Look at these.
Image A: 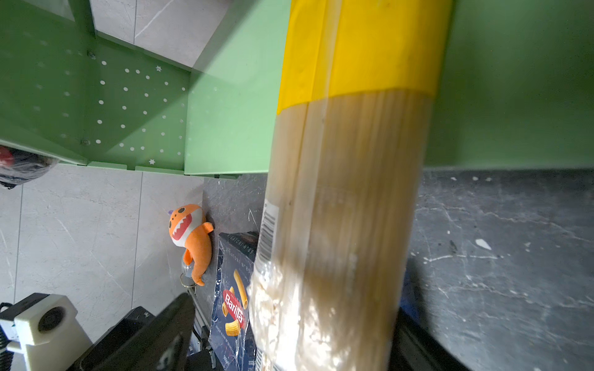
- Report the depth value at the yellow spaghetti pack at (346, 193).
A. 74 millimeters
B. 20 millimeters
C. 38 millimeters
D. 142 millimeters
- A. 74 millimeters
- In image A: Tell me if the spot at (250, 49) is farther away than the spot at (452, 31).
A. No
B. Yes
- B. Yes
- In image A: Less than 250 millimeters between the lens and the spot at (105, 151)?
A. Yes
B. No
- B. No
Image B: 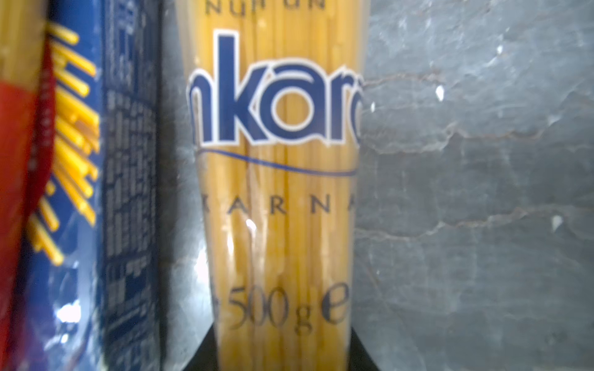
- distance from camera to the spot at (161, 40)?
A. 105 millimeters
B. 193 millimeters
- A. 105 millimeters
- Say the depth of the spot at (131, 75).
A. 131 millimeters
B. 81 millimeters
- B. 81 millimeters
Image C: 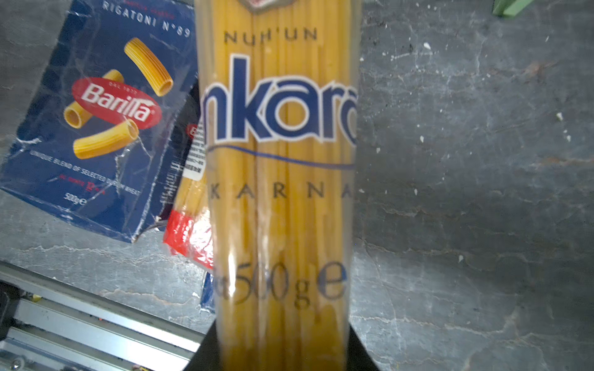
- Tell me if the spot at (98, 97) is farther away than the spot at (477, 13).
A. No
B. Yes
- A. No
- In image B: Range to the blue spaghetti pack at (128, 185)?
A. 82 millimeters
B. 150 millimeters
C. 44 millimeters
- A. 82 millimeters
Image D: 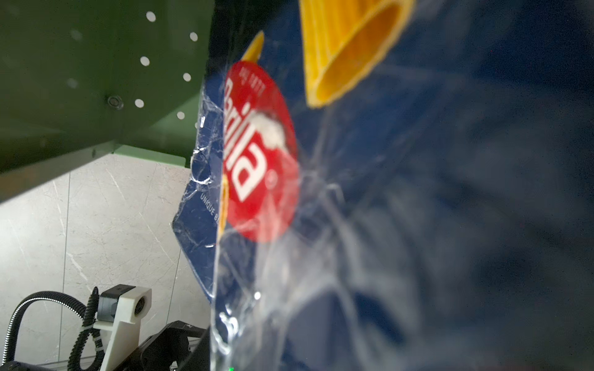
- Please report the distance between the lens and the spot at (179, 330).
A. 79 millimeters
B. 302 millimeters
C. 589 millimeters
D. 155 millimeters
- B. 302 millimeters
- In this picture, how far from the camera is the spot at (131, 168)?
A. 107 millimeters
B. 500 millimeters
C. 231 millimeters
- B. 500 millimeters
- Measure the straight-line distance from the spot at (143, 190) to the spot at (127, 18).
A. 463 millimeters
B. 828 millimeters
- A. 463 millimeters
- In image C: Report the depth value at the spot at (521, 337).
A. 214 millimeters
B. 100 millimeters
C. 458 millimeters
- A. 214 millimeters
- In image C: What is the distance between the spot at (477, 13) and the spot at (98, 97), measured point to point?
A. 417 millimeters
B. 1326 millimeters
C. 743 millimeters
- A. 417 millimeters
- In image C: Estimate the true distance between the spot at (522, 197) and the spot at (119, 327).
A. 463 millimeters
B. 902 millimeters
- A. 463 millimeters
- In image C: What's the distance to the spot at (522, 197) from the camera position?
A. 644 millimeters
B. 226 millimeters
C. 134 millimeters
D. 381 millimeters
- B. 226 millimeters
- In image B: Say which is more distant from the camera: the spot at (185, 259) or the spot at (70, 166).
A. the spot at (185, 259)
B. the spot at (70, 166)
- A. the spot at (185, 259)
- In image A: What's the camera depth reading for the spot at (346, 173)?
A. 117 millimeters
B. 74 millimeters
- B. 74 millimeters
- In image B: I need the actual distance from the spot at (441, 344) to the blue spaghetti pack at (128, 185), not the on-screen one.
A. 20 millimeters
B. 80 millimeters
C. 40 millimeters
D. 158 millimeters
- D. 158 millimeters
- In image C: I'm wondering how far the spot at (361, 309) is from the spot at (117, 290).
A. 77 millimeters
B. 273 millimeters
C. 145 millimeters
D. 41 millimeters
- B. 273 millimeters
